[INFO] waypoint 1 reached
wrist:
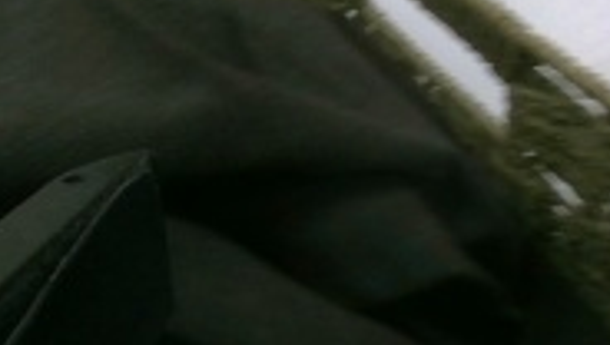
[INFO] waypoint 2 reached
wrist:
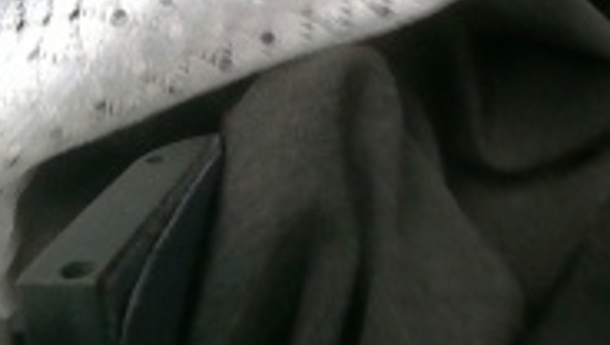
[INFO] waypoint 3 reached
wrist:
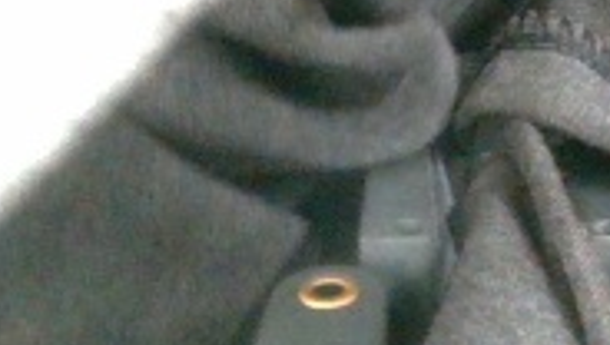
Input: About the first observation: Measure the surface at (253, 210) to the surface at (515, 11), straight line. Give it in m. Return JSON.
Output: {"value_m": 0.234}
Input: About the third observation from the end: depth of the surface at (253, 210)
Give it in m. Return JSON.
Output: {"value_m": 0.172}
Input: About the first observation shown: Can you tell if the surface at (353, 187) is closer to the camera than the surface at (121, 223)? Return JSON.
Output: {"value": false}
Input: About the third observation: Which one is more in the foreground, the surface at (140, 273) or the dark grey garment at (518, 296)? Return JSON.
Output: {"value": "dark grey garment at (518, 296)"}
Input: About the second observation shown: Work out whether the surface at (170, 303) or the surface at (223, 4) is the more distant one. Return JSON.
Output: {"value": "surface at (223, 4)"}
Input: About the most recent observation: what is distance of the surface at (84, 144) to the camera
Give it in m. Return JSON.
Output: {"value_m": 0.086}
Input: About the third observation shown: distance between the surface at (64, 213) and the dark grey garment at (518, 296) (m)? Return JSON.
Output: {"value_m": 0.052}
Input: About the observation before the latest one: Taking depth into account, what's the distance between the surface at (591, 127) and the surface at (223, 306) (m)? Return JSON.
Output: {"value_m": 0.070}
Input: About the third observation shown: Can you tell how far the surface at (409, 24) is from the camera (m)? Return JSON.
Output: {"value_m": 0.090}
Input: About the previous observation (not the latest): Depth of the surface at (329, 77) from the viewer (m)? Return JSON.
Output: {"value_m": 0.101}
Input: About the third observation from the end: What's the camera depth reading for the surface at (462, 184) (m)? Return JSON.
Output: {"value_m": 0.185}
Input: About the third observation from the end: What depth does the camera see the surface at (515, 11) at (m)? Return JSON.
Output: {"value_m": 0.352}
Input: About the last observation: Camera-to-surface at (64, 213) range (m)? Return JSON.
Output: {"value_m": 0.087}
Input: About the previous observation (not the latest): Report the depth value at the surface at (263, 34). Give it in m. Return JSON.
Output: {"value_m": 0.107}
